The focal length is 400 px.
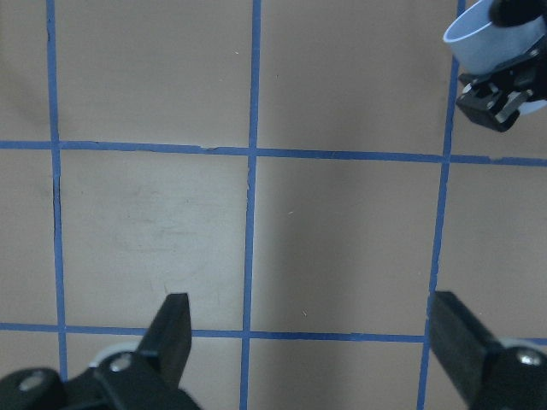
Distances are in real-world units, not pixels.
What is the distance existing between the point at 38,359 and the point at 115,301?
0.433 feet

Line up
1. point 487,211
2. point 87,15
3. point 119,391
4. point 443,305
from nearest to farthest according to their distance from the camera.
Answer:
point 119,391 < point 443,305 < point 87,15 < point 487,211

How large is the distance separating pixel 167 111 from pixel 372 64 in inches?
9.81

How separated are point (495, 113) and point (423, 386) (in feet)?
1.219

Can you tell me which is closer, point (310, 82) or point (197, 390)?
point (310, 82)

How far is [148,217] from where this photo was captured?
0.494 m

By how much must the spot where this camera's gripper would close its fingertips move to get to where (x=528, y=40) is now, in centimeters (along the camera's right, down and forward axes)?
(19.7, -17.6, 17.6)

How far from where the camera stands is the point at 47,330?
20.19 inches

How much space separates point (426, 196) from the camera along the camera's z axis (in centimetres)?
49.4

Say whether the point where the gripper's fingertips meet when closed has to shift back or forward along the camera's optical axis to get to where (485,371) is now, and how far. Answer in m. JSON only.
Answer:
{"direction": "back", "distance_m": 0.054}

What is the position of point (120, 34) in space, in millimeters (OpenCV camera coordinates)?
(-186, -196, 462)

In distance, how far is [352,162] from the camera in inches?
19.18

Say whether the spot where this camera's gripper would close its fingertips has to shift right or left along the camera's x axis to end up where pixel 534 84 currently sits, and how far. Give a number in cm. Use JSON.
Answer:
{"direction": "right", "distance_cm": 20.0}

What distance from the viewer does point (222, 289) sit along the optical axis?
0.508m

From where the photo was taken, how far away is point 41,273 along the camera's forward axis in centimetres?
50.2

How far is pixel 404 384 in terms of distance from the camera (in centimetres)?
53.0

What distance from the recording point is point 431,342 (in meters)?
0.143

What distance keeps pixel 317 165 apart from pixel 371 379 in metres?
0.292

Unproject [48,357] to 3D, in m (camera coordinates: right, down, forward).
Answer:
(-0.302, 0.200, 0.518)

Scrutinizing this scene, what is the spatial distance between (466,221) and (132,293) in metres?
0.430

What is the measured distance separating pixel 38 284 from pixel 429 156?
514 mm

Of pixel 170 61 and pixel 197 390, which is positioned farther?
pixel 197 390

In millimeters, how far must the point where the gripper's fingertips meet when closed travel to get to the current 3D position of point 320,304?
367

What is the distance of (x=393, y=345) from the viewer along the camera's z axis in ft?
1.711

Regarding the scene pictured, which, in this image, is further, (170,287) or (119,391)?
(170,287)

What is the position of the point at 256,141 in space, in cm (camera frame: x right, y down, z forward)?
(-2.9, -7.5, 48.2)

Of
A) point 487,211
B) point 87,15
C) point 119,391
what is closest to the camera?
point 119,391
